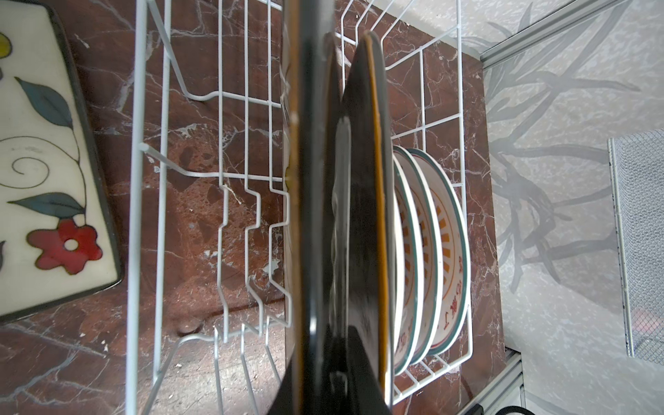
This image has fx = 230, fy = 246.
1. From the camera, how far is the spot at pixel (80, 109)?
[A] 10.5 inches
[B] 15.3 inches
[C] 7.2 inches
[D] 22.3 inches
[C]
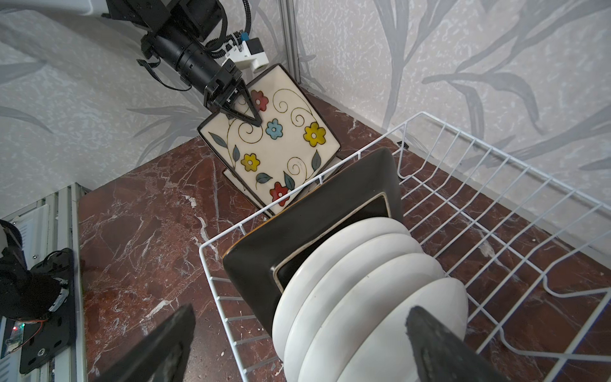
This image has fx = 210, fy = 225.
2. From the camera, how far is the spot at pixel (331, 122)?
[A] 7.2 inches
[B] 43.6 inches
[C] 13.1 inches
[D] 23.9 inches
[D]
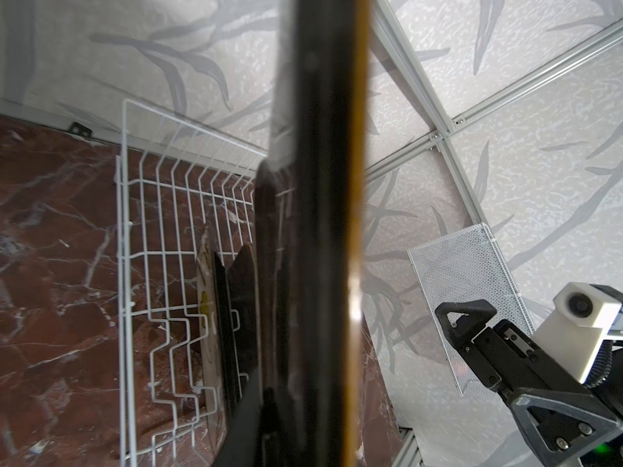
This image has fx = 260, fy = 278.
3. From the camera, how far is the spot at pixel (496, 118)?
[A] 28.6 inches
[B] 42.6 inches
[A]
